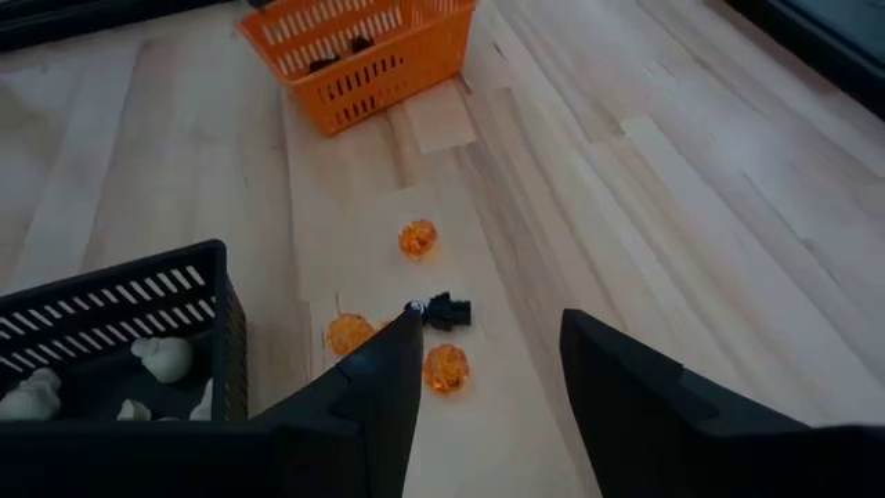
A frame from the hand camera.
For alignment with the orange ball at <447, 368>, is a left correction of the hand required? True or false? true
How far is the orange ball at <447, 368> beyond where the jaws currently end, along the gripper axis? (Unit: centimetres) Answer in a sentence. The forward offset of the orange ball at <447, 368> from the gripper's fingertips along the gripper's axis is 8.7 centimetres.
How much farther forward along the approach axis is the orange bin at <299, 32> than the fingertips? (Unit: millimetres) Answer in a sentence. The approach depth from the fingertips to the orange bin at <299, 32> is about 303 millimetres.
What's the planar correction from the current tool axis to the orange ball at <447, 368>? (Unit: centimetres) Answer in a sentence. The sideways and vertical offset from the gripper's axis to the orange ball at <447, 368> is 1.1 centimetres to the left and 7.3 centimetres down.
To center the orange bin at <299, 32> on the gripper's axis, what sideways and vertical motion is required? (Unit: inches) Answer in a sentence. To center the orange bin at <299, 32> on the tool axis, the gripper moves 5.1 inches to the left and 3.7 inches up.
